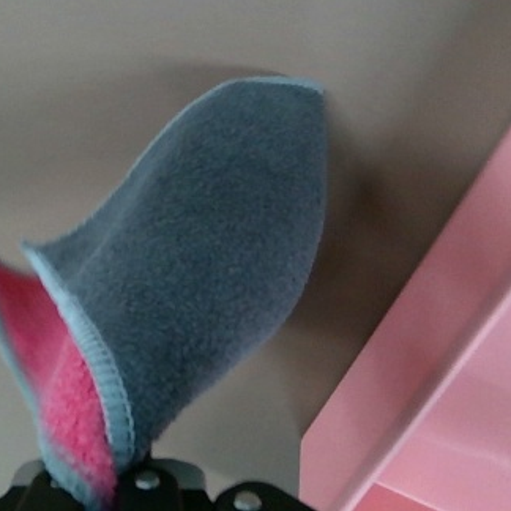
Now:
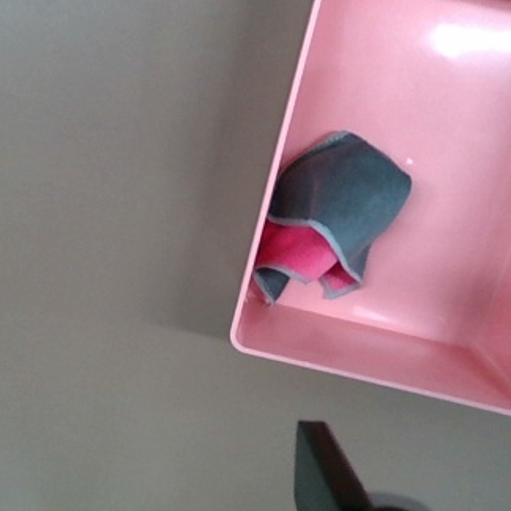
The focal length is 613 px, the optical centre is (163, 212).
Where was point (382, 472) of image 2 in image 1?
out of view
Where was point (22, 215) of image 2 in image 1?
hidden
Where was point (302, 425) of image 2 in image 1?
on the gripper
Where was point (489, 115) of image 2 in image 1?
out of view
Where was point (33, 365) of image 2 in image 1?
out of view
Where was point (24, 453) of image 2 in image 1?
out of view
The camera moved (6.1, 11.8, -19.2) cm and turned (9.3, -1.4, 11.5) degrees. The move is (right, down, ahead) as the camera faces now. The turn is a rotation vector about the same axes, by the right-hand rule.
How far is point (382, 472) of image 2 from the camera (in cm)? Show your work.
Match in image 1: out of view, so can't triangulate
Depth ≈ 57.6 cm
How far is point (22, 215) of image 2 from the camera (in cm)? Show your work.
Match in image 1: hidden, so can't triangulate
Depth ≈ 55.9 cm
